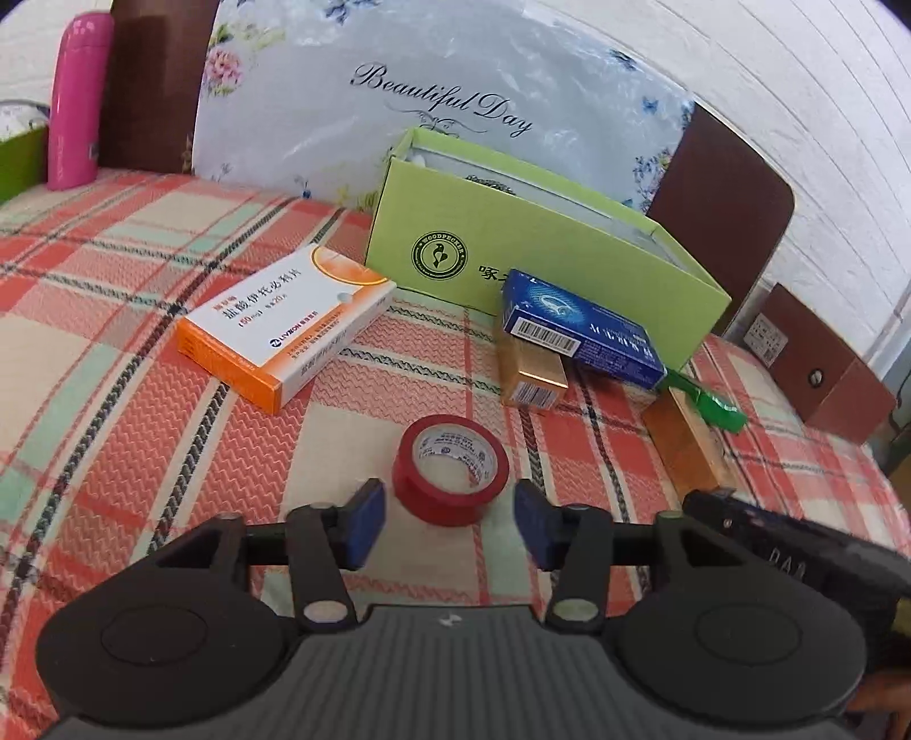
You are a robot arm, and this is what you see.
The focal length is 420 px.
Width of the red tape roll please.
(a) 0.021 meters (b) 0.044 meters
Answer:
b
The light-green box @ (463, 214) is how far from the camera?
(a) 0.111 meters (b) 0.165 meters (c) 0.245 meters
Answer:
c
